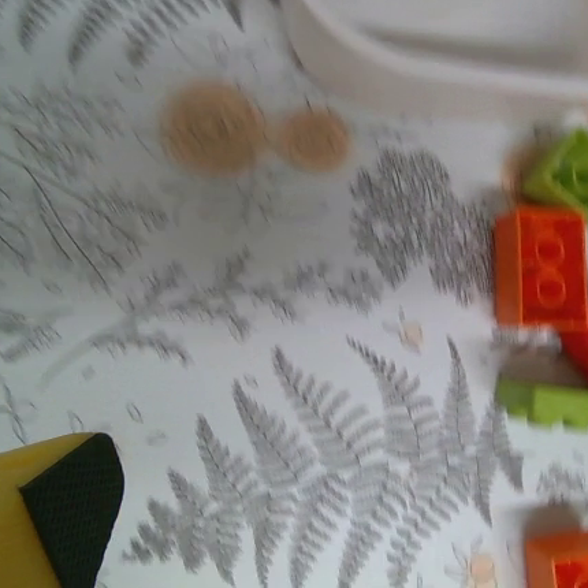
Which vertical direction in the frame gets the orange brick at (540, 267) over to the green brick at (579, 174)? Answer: up
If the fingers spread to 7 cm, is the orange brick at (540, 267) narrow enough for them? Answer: yes
